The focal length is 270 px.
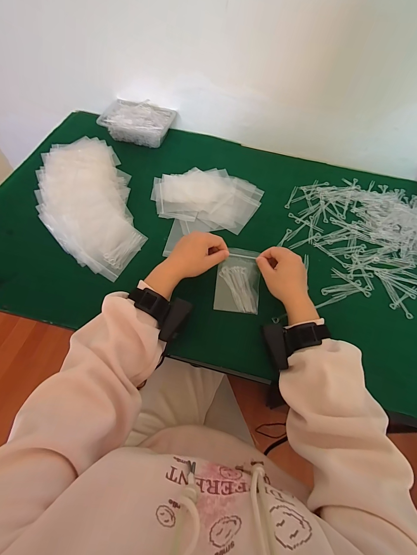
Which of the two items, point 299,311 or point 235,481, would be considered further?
point 299,311

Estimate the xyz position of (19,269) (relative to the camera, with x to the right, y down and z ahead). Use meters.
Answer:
(-0.415, -0.017, 0.582)

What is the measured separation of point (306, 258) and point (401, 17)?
51.7 centimetres

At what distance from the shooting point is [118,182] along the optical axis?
1.943 feet

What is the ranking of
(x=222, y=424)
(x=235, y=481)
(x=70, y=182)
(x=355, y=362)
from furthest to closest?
1. (x=222, y=424)
2. (x=70, y=182)
3. (x=355, y=362)
4. (x=235, y=481)

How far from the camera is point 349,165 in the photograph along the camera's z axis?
727 millimetres

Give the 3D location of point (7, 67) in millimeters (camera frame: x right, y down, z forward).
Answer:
(-575, -600, 758)

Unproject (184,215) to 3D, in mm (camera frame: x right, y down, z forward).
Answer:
(-54, -139, 588)

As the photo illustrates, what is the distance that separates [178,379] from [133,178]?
1.533 feet

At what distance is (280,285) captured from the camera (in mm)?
438

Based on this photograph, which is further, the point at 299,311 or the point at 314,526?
the point at 299,311

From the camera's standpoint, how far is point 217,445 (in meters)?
0.458

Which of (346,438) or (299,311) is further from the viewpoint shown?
(299,311)

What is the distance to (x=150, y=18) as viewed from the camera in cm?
61.1

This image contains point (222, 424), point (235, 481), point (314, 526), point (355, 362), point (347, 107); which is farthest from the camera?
point (347, 107)

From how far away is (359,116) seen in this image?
0.660 metres

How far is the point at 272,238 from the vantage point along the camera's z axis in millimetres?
574

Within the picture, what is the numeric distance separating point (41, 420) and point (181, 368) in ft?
0.982

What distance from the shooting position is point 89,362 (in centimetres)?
35.3

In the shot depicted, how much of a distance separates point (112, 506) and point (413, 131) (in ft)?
2.964

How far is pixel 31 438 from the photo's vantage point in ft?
0.880

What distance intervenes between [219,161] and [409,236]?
47.5cm

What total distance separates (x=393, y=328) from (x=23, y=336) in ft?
4.272
